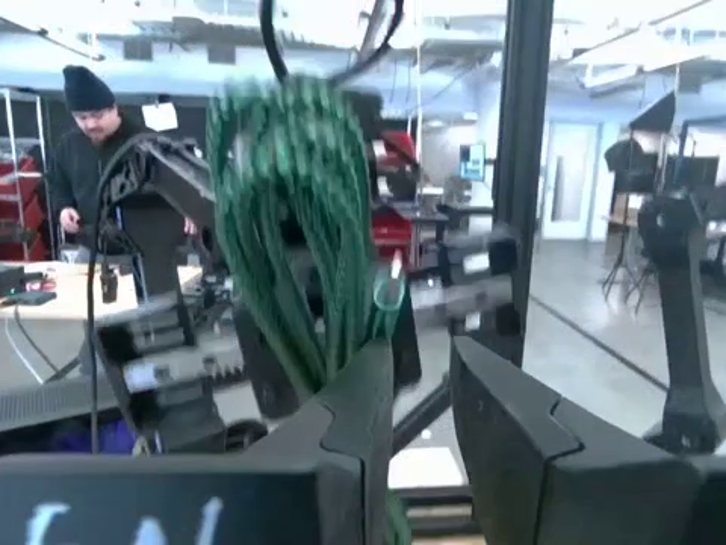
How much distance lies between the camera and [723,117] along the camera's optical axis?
4407mm

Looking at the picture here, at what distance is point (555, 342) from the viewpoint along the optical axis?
3.639 metres

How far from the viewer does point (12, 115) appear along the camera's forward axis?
12.771ft

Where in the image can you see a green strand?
(398, 523)

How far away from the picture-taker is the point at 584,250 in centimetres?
505.2

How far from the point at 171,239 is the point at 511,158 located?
0.369 meters

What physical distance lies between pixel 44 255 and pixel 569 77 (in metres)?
4.856

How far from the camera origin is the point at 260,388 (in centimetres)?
19.3

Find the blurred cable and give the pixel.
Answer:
[288,227]

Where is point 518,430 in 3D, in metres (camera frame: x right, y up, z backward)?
(0.022, -0.022, -0.067)

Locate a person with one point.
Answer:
(88, 135)

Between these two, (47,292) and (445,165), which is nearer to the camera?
(47,292)

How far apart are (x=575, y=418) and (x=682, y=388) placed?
62.3 centimetres

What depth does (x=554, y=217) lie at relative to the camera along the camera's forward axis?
15.746ft

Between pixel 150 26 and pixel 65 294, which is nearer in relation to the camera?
pixel 65 294

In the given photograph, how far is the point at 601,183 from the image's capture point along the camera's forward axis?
15.412ft

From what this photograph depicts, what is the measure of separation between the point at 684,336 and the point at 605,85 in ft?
15.688

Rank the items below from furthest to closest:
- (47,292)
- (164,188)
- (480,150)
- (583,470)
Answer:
(480,150) → (47,292) → (164,188) → (583,470)

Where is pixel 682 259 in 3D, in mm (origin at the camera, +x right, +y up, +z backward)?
(366, 15, -544)

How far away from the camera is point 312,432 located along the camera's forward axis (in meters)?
0.064
